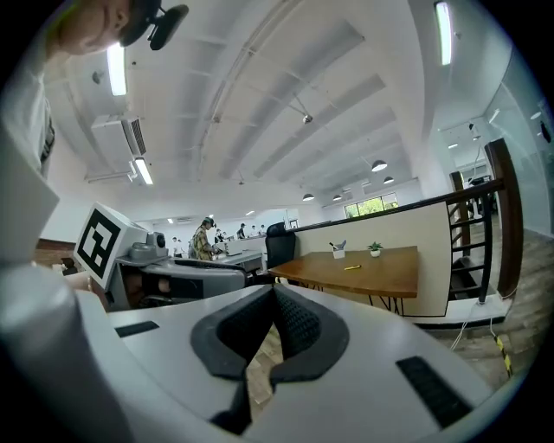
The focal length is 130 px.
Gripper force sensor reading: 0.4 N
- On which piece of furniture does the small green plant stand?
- On the wooden table.
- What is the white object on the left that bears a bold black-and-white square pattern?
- It is a cube-shaped block bearing a fiducial marker.
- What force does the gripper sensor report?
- 0.4 N.
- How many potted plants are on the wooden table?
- There is one potted plant on the wooden table.
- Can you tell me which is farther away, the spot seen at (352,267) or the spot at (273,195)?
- the spot at (273,195)
